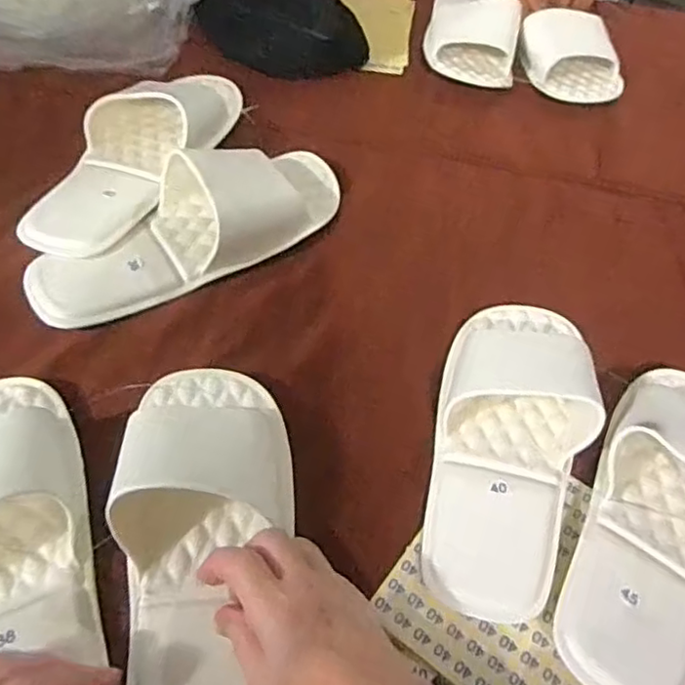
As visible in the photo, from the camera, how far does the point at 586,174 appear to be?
2.024ft

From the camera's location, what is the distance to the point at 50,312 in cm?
48.1

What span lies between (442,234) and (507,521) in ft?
0.848

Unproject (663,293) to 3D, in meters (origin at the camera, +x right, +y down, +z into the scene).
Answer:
(0.266, -0.041, 0.529)

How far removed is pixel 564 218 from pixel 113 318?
39.3 centimetres

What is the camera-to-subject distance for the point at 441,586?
0.385 meters

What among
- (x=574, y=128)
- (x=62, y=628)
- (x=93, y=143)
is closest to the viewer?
(x=62, y=628)

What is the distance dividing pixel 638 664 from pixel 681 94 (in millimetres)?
608

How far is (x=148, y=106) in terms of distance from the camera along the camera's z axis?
0.656 metres

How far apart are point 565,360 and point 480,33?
1.446 ft

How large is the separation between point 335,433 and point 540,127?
416 millimetres

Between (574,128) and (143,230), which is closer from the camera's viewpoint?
(143,230)

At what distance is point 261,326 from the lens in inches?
19.74

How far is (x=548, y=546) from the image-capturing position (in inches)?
15.55

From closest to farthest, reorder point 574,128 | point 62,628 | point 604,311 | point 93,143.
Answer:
1. point 62,628
2. point 604,311
3. point 93,143
4. point 574,128

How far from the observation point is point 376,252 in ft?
1.790

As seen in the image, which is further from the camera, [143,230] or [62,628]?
[143,230]

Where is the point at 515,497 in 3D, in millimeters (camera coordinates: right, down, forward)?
(112, 100, 411)

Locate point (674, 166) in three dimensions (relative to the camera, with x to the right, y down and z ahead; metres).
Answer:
(0.330, -0.175, 0.633)

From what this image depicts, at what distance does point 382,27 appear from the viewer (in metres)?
0.768

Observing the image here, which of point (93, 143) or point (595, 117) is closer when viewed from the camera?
point (93, 143)

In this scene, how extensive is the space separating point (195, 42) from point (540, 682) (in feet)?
2.250

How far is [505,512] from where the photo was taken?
0.406 metres
